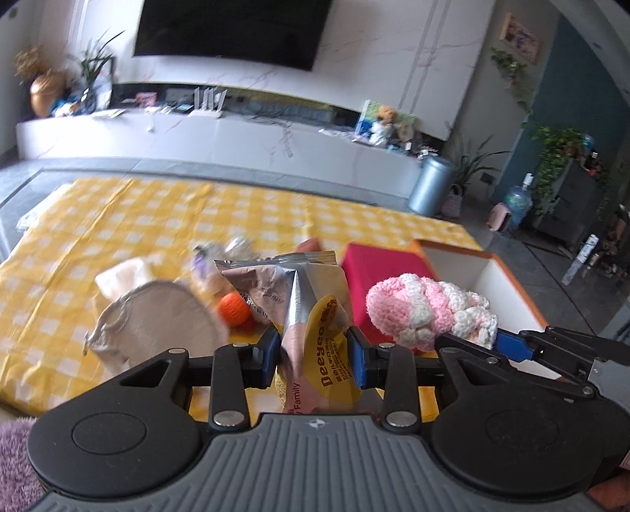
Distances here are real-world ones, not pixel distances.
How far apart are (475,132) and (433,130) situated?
0.42 m

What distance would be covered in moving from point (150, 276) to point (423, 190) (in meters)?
1.84

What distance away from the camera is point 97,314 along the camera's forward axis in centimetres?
30.4

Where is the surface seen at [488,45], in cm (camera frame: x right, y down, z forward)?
(133.9, -171.3, 152.2)

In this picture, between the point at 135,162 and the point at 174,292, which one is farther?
the point at 135,162

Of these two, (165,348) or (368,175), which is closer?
(165,348)

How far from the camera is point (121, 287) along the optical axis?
0.35m

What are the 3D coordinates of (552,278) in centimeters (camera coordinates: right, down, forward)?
(195.1, 11.2, 186.8)

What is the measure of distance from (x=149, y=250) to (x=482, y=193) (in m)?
2.80

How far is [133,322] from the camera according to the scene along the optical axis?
10.68 inches

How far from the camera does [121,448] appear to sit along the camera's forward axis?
4.2 centimetres

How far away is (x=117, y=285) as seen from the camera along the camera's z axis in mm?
353

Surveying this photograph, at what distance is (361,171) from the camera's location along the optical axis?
1.90m

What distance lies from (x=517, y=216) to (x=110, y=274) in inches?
116.23

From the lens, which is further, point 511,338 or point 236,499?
point 511,338

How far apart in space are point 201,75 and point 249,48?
381 millimetres

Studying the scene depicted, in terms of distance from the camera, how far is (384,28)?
1.46 m

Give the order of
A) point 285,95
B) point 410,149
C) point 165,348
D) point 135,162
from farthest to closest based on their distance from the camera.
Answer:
1. point 410,149
2. point 285,95
3. point 135,162
4. point 165,348

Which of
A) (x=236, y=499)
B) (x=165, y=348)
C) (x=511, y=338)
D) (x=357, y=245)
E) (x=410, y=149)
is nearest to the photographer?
(x=236, y=499)

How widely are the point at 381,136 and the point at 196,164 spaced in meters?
1.24

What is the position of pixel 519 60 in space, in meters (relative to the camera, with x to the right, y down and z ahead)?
(1.708, -1.720, 1.580)

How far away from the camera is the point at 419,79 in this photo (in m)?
1.72

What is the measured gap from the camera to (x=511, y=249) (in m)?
2.01
